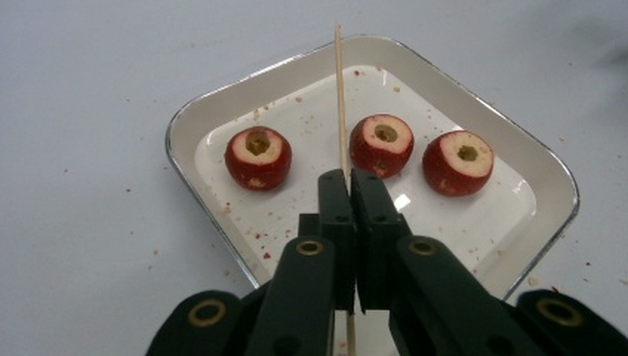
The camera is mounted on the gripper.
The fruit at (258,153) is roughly 2.8 cm across.
